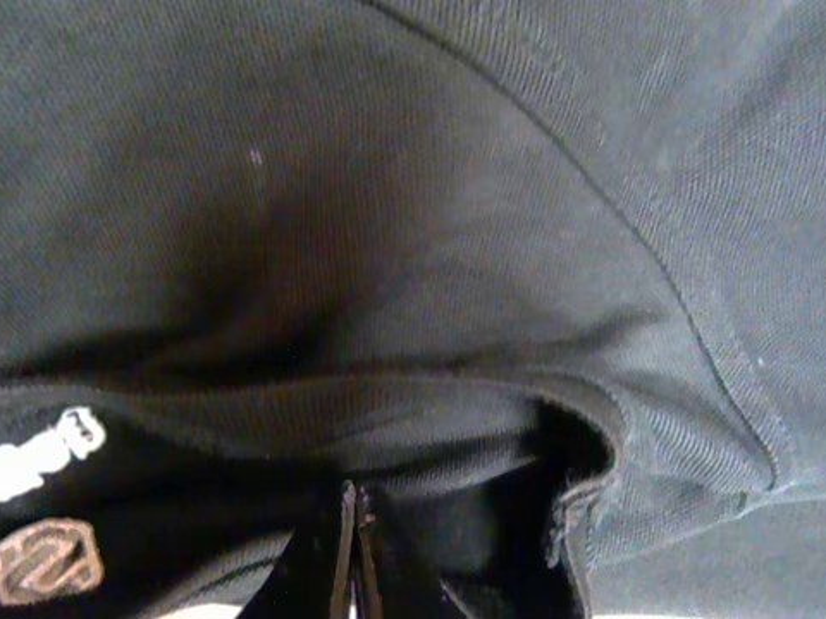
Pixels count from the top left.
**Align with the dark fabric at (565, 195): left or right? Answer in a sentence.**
From the hand's current position, the dark fabric at (565, 195) is to the right.

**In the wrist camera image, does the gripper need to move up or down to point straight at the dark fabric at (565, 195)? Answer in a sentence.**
In the wrist camera image, pointing straight at the dark fabric at (565, 195) requires the gripper to move up.

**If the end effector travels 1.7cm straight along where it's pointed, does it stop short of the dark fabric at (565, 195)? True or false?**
true

